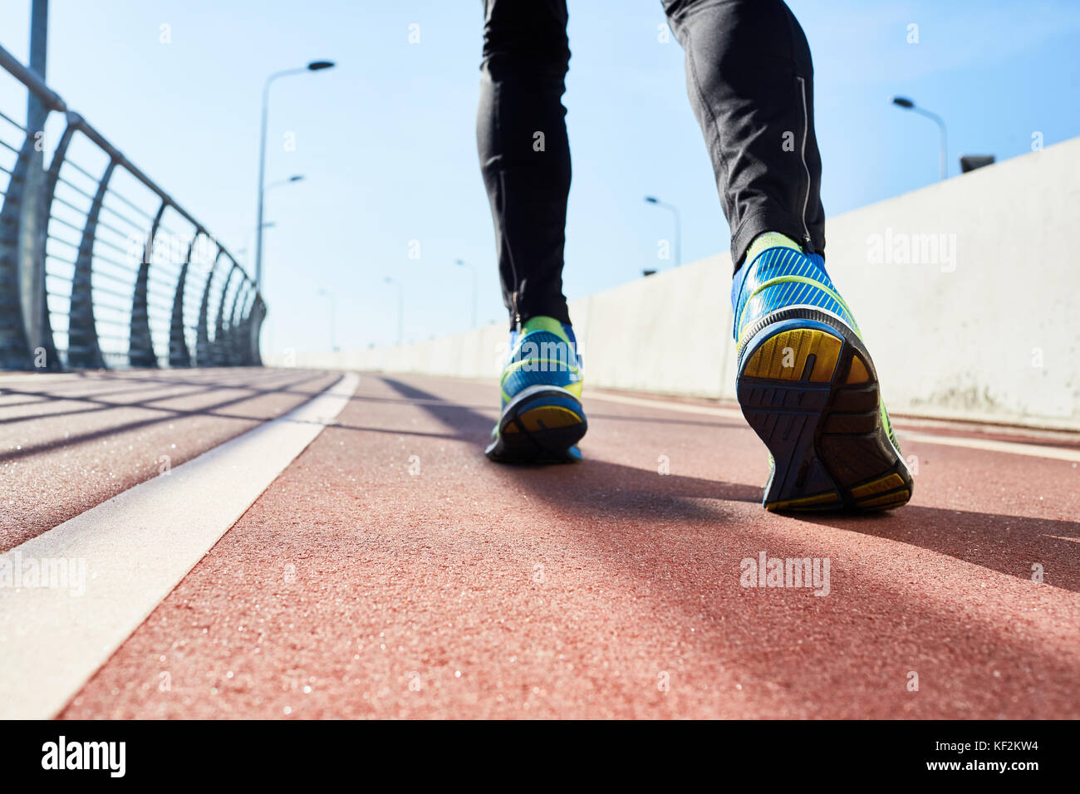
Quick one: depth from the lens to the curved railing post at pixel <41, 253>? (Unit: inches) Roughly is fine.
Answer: 151 in
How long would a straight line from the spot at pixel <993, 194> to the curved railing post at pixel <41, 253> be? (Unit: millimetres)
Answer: 3898 mm
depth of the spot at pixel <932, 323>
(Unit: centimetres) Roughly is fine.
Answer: 318 cm
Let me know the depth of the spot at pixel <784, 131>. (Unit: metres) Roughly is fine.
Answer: 1.46 m
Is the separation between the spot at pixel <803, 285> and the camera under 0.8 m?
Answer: no
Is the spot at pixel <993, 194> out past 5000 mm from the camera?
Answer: no
